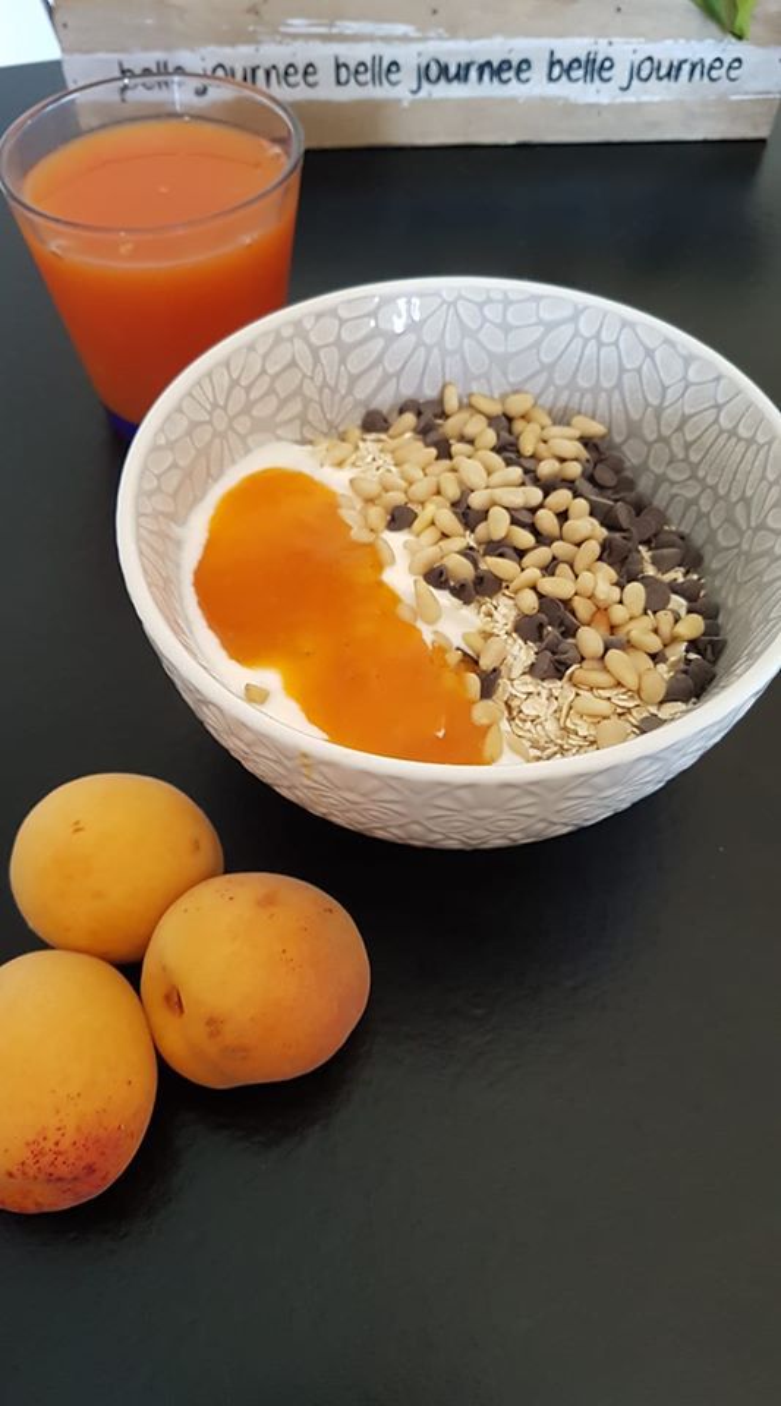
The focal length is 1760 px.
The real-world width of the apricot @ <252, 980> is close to 1.8in.
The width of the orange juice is 3.0in.
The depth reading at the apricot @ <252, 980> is 13.9in.
